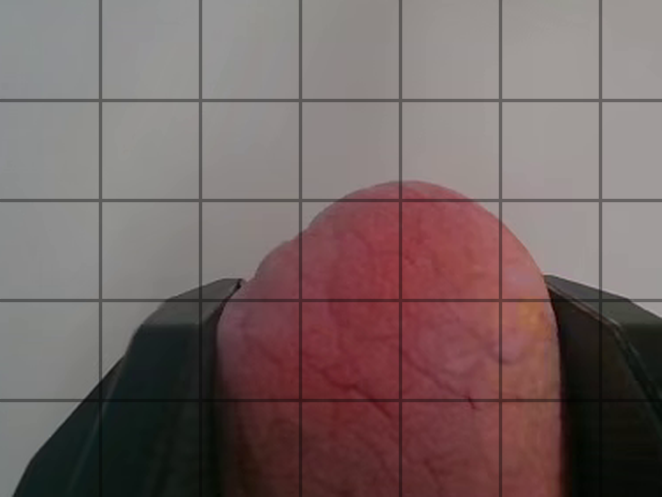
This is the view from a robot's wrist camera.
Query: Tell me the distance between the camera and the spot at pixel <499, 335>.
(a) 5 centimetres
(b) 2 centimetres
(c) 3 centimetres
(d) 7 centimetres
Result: (d)
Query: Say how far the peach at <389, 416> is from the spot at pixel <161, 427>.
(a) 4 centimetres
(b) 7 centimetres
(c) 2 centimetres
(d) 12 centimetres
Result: (c)
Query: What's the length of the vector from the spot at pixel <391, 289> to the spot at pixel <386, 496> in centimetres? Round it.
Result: 2 centimetres
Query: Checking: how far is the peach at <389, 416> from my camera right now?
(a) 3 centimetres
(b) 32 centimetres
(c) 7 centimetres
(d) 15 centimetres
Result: (c)
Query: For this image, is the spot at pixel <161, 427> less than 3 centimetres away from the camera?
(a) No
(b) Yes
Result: (a)
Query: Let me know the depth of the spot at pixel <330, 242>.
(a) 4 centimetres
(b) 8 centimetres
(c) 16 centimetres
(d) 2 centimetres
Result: (b)
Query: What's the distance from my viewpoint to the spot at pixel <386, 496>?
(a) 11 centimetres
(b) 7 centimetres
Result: (b)
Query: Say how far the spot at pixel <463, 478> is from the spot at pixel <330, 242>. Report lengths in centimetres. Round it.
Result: 3 centimetres
